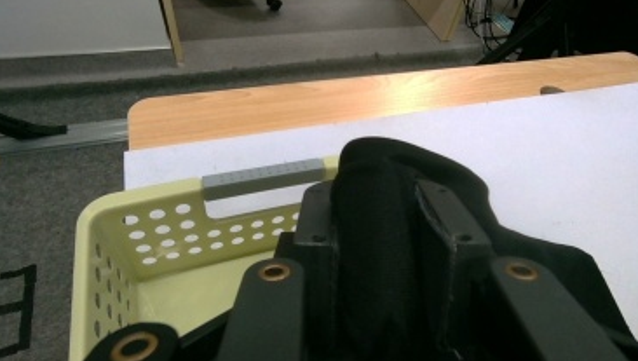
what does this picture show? a robot gripper with a dark, soft-looking item between its jaws, next to a plastic basket on a table.
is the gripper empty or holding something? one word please holding
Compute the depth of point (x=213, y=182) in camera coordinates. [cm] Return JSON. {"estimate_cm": 23.5}
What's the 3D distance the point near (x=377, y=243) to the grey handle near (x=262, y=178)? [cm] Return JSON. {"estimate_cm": 15.9}
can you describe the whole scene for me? a black gripper is holding something dark and soft-looking over a table with a white covering. to the left of the gripper is a pale yellow plastic basket with round holes and a grey handle. behind the table there's a grey carpeted floor with some cables and bits of furniture.
